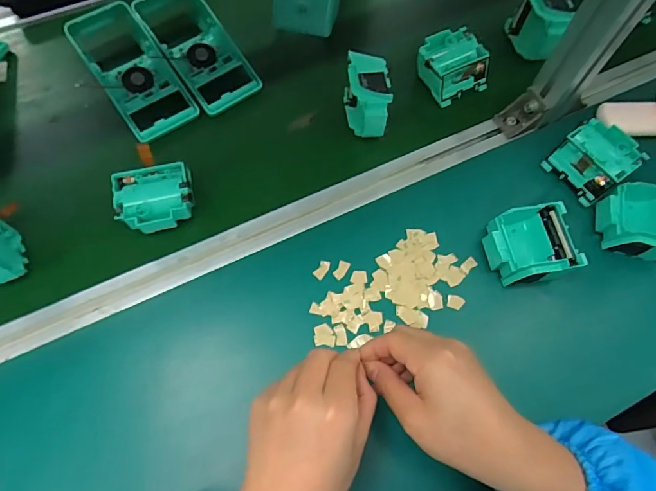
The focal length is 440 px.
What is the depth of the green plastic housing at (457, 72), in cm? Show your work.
Edges: (421, 80), (488, 50)
Actual size ≈ 9.1 cm
Apparent size = sqrt((488 - 421)^2 + (80 - 50)^2) = 73 px
Distance = focal length * actual size / apparent size = 440 * 9.1 / 73 = 54.8 cm
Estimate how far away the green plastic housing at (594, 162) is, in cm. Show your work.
Edges: (576, 196), (638, 142)
Actual size ≈ 9.0 cm
Apparent size = sqrt((638 - 576)^2 + (196 - 142)^2) = 82 px
Distance = focal length * actual size / apparent size = 440 * 9.0 / 82 = 48.3 cm
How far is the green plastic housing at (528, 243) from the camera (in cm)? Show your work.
Edges: (485, 256), (569, 231)
Actual size ≈ 9.0 cm
Apparent size = sqrt((569 - 485)^2 + (256 - 231)^2) = 88 px
Distance = focal length * actual size / apparent size = 440 * 9.0 / 88 = 45.0 cm
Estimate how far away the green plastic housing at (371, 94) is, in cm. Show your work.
Edges: (372, 55), (364, 137)
Actual size ≈ 9.4 cm
Apparent size = sqrt((372 - 364)^2 + (137 - 55)^2) = 82 px
Distance = focal length * actual size / apparent size = 440 * 9.4 / 82 = 50.4 cm
